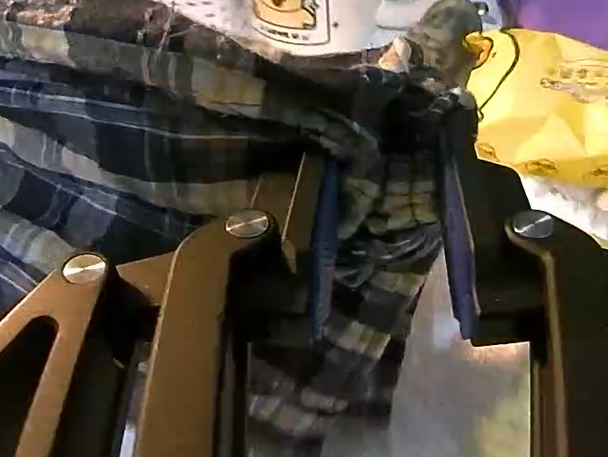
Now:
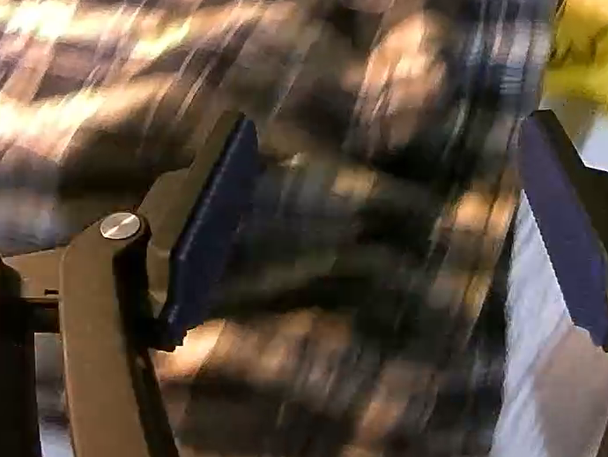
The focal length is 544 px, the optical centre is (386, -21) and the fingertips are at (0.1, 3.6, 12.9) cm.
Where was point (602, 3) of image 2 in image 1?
[488, 79]
